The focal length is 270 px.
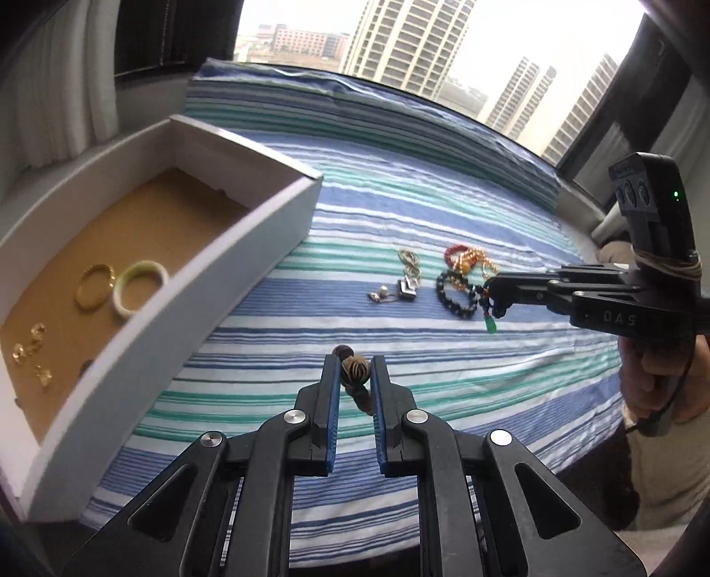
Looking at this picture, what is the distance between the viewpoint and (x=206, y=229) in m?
0.329

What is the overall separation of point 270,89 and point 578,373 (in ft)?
2.916

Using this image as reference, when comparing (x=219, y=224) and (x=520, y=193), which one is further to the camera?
(x=520, y=193)

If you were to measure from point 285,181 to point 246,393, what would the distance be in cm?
24.6

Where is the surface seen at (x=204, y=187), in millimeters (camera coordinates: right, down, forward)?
(-239, -174, 373)

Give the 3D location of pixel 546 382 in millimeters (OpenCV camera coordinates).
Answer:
(322, 146, 355)

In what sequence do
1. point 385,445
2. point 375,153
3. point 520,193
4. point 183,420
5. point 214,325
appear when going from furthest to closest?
point 520,193
point 375,153
point 214,325
point 183,420
point 385,445

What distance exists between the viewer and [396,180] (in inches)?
21.17

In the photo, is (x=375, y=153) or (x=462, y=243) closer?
(x=462, y=243)

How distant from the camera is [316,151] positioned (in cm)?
52.5

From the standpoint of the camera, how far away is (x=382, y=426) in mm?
76

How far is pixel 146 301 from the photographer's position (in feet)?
0.820

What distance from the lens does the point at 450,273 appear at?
0.407 m

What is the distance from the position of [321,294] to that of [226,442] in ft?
0.883

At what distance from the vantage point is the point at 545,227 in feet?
2.297

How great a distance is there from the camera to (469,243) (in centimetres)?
49.0

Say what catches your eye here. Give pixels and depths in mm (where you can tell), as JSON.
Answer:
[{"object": "gold bangle", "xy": [94, 286]}, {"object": "white box", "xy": [248, 262], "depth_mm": 258}, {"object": "pale green bangle", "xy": [140, 288]}, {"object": "wooden bead bracelet", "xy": [352, 372]}, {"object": "striped blanket", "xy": [355, 200], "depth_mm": 459}]

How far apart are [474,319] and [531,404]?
6.49 inches
